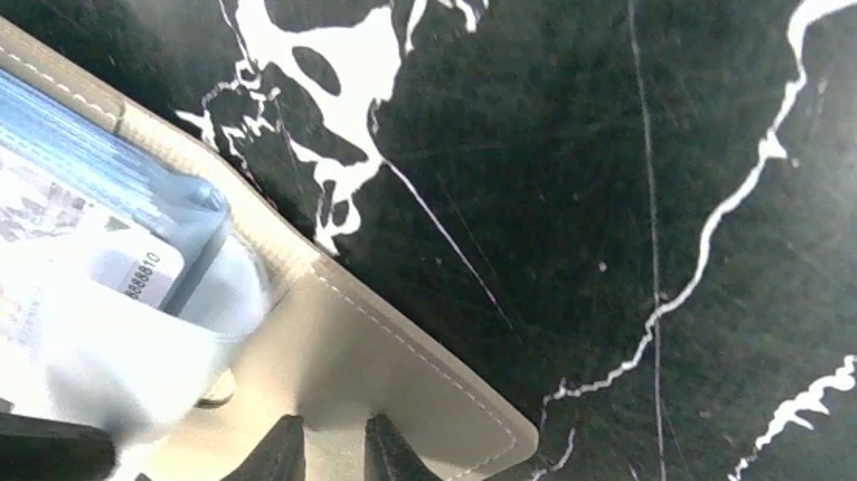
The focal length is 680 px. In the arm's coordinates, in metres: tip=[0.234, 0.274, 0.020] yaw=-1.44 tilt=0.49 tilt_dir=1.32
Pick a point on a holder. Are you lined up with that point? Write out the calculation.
Holder: at (413, 387)
Going straight down, the gripper lands at: (342, 410)
Gap right in the image ≈ 0.016 m
Gap up in the image ≈ 0.013 m
Image right, in the arm's axes = (cos(yaw), sin(yaw)) = (cos(-1.44), sin(-1.44)) = (0.130, -0.991)
Image up, in the arm's axes = (-sin(yaw), cos(yaw)) = (0.991, 0.130)
Move = gap right * image right + gap up * image up = 0.016 * (0.130, -0.991) + 0.013 * (0.991, 0.130) = (0.015, -0.014) m
Target = tip + move = (0.234, 0.274) + (0.015, -0.014) = (0.249, 0.260) m
Length of the move = sqrt(0.015^2 + (-0.014)^2) = 0.021 m
Lined up (within 0.02 m)? 0.021 >= 0.02, so no
